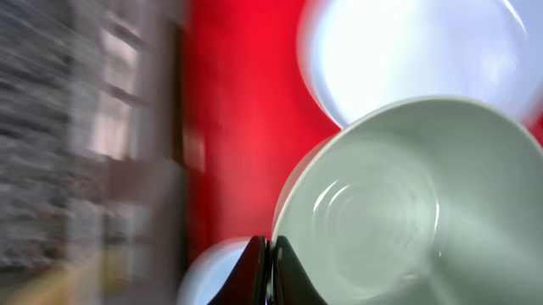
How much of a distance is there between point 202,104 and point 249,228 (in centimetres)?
13.3

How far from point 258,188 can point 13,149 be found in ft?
0.980

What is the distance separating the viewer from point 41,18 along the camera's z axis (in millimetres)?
324

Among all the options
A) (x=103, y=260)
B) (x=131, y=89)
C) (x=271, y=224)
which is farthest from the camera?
(x=271, y=224)

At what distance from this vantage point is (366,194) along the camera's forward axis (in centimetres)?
14.0

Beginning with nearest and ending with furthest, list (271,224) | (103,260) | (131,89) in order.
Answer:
(103,260) < (131,89) < (271,224)

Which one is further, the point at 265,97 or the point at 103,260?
the point at 265,97

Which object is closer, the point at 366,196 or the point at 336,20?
the point at 366,196

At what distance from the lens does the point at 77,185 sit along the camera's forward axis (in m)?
0.297

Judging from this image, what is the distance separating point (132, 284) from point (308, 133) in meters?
0.189

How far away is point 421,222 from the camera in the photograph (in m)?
0.143

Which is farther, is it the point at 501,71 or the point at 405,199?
the point at 501,71

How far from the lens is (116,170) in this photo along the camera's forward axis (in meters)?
0.200

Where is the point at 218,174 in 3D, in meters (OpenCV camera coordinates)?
(-0.053, 0.020, 0.270)

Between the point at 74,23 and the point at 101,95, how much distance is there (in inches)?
7.58

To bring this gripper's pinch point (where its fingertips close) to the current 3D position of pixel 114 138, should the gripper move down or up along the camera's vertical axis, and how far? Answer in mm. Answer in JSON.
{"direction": "up", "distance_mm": 45}

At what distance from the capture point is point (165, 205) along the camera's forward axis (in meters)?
0.242

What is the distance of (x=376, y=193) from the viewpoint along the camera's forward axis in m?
0.140

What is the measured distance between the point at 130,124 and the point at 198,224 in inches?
4.42

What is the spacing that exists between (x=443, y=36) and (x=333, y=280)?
0.752ft

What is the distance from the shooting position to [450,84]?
0.765 feet

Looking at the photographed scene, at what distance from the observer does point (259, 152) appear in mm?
266

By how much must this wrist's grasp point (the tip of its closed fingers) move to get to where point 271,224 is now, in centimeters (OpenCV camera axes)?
(0.0, 3.2, 16.0)

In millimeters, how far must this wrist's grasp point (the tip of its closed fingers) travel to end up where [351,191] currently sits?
62

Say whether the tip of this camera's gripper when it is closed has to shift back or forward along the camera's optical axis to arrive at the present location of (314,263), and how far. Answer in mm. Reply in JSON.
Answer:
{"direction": "forward", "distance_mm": 40}

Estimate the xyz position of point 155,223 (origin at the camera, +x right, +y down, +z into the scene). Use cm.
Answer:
(-9.8, 5.9, 23.0)

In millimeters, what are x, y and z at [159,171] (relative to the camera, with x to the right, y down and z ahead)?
(-98, 16, 240)
